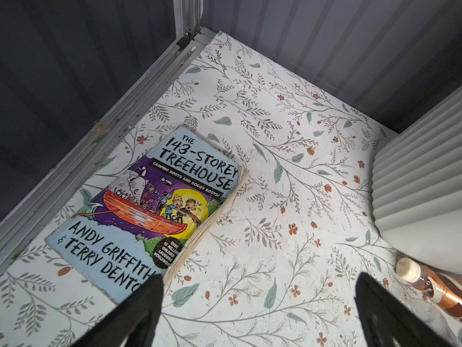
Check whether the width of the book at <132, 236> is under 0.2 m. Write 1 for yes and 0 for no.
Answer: 1
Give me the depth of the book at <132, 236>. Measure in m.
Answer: 0.219 m
